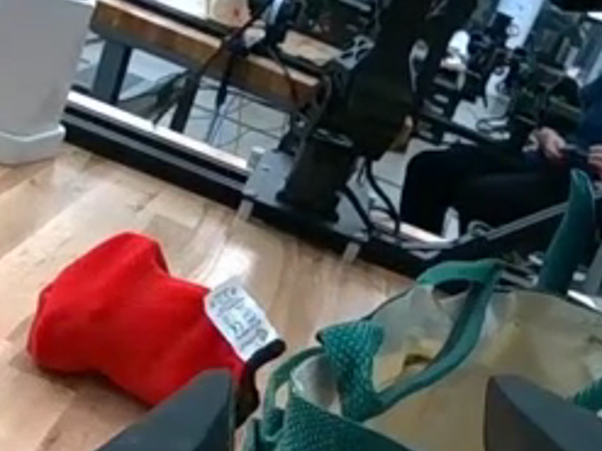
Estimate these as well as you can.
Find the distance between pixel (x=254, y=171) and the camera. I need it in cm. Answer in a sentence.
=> In this image, the depth of pixel (x=254, y=171) is roughly 79.7 centimetres.
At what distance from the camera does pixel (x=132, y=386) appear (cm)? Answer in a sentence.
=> The image puts pixel (x=132, y=386) at a depth of 39.2 centimetres.
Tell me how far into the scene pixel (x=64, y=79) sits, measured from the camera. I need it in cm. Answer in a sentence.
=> The camera sees pixel (x=64, y=79) at a depth of 66.9 centimetres.
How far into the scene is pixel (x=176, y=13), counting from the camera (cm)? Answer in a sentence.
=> The depth of pixel (x=176, y=13) is 192.3 centimetres.
